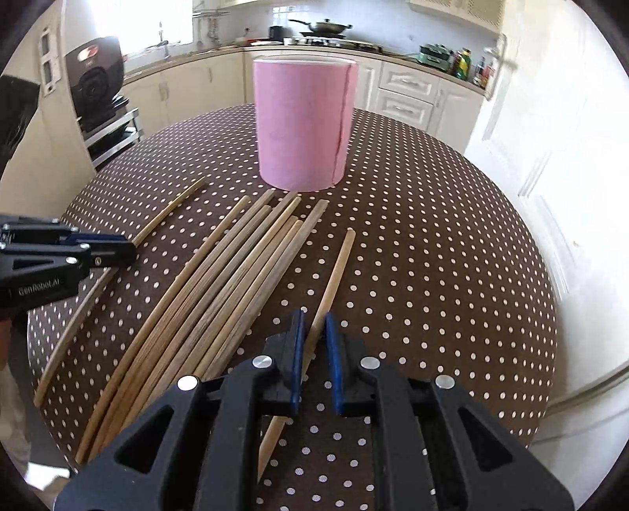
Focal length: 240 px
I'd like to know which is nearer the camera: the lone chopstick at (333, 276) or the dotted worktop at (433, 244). lone chopstick
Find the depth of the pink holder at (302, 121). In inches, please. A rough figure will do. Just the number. 7
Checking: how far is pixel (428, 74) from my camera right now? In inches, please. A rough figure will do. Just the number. 47
